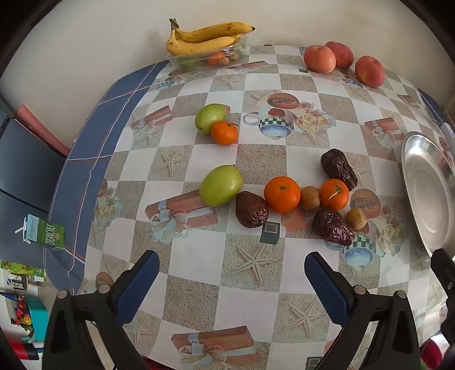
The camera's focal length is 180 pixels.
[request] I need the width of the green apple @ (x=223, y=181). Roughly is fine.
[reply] 2 in
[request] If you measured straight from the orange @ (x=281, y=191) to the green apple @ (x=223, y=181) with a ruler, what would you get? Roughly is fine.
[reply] 2 in
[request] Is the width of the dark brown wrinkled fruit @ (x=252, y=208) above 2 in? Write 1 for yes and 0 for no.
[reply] 0
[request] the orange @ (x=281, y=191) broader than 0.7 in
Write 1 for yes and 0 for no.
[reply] 1
